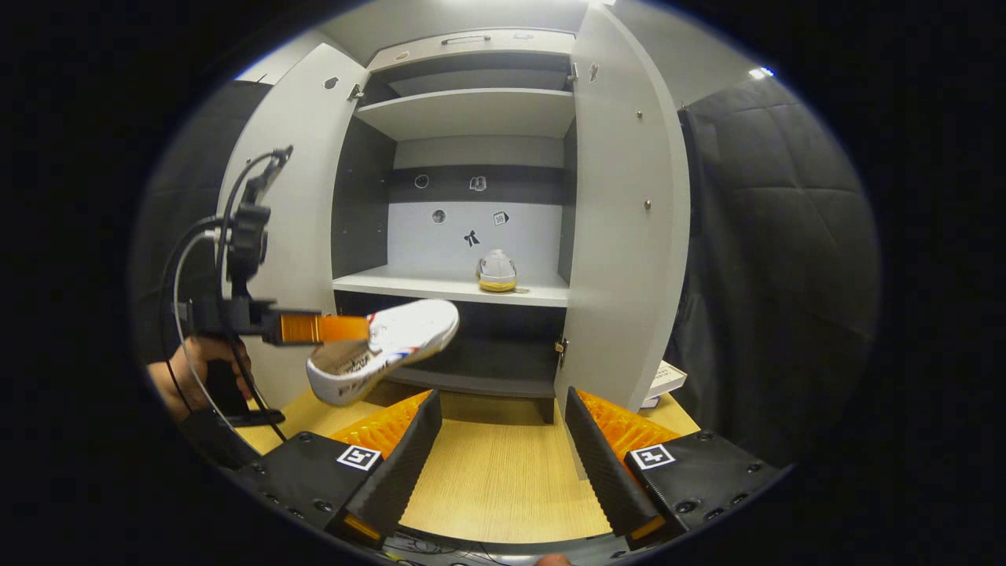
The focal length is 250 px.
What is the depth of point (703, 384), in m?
0.725
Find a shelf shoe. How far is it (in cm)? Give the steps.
Pixel: (497, 271)
Edges: (476, 270), (515, 270)
Apparent size = 515 - 476 = 39 px
Physical size ≈ 6.7 cm
Depth = focal length × physical size / apparent size = 250 × 6.7 / 39 = 42.9 cm
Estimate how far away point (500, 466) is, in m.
0.331
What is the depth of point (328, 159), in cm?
33.2
